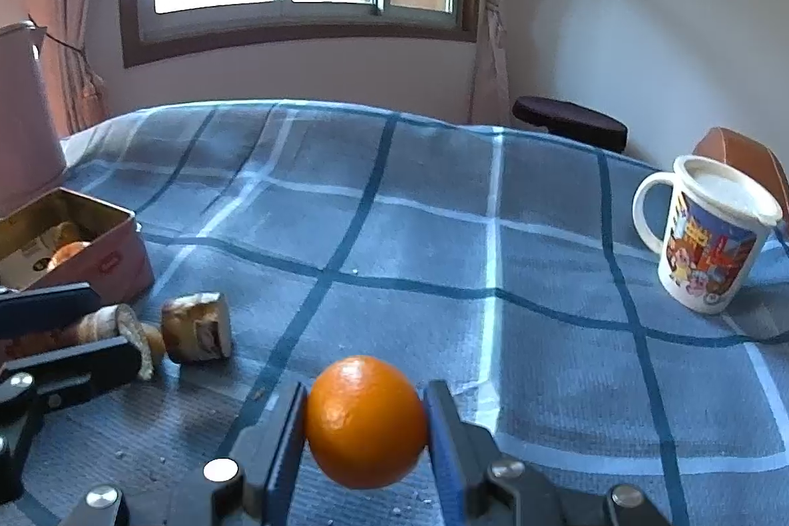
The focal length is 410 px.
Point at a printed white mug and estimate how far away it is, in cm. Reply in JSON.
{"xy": [702, 269], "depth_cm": 21.6}
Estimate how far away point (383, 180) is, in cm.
34.6
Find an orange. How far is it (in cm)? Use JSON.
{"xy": [365, 420], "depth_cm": 10.1}
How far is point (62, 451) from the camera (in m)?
0.14
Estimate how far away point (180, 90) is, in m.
1.09
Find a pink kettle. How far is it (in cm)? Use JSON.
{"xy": [21, 170], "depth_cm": 34.3}
